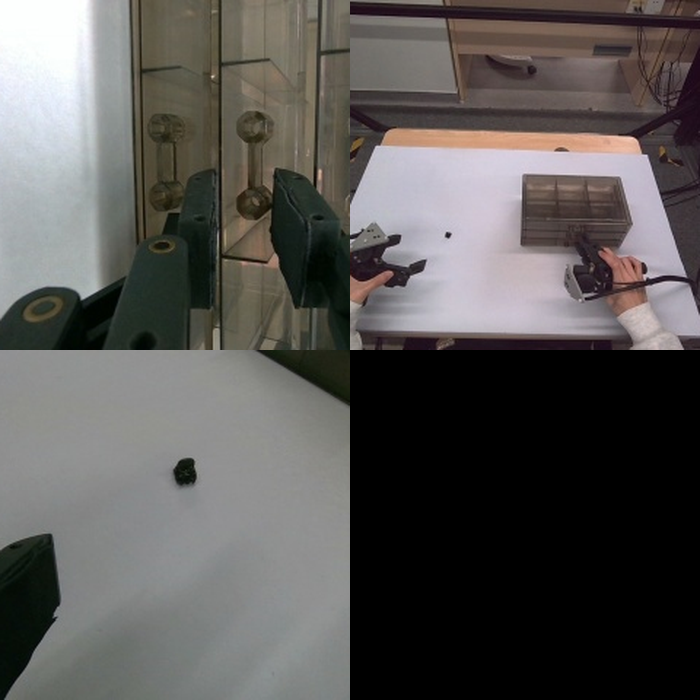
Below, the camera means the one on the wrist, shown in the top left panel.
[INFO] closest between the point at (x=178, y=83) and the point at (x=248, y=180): the point at (x=248, y=180)
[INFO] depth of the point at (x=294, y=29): 9.9 cm
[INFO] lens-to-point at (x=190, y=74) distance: 11.6 cm
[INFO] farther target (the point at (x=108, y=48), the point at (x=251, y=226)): the point at (x=108, y=48)
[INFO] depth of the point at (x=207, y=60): 11.2 cm
